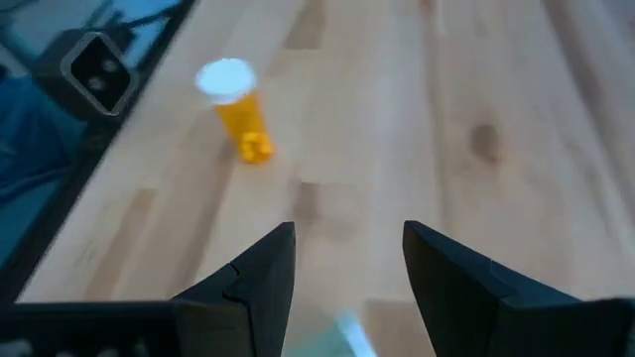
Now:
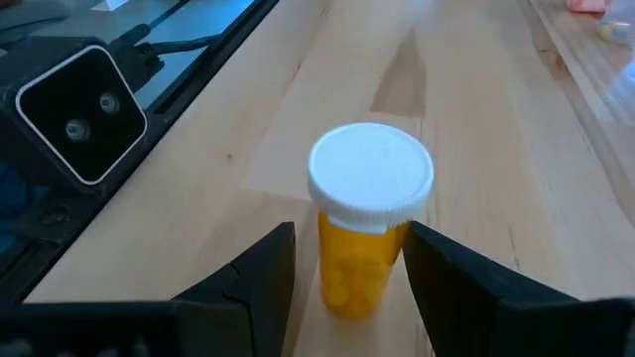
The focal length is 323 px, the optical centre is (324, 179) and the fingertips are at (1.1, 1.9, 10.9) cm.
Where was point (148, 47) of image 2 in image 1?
[126, 24]
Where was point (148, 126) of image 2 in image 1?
[132, 79]
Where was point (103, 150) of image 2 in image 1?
[111, 94]
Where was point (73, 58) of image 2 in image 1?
[86, 41]
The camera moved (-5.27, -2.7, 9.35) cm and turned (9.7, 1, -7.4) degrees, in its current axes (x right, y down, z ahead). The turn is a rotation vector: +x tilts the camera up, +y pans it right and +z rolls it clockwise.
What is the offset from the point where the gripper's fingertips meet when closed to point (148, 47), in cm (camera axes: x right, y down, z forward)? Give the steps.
Same point in image 1: (126, 24)
Lens distortion: small, but the shift is too small to rely on once the turn is undone
Depth ~ 16.4 cm
Right of the camera ~ -9.1 cm
Down from the camera ~ -6.8 cm
From the fingertips = (right, down, depth) - fingertips = (-9.1, -6.8, 16.4) - (1.1, 1.9, 10.9) = (-10.2, -8.7, 5.5) cm
Would closing now pinch that exact spot? no
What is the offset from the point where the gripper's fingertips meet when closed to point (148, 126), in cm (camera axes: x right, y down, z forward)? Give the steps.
Same point in image 1: (132, 79)
Lens distortion: small, but the shift is too small to rely on once the turn is undone
Depth ~ 16.8 cm
Right of the camera ~ -9.3 cm
Down from the camera ~ -2.8 cm
From the fingertips = (right, down, depth) - fingertips = (-9.3, -2.8, 16.8) - (1.1, 1.9, 10.9) = (-10.4, -4.7, 5.9) cm
Would closing now pinch that exact spot? no
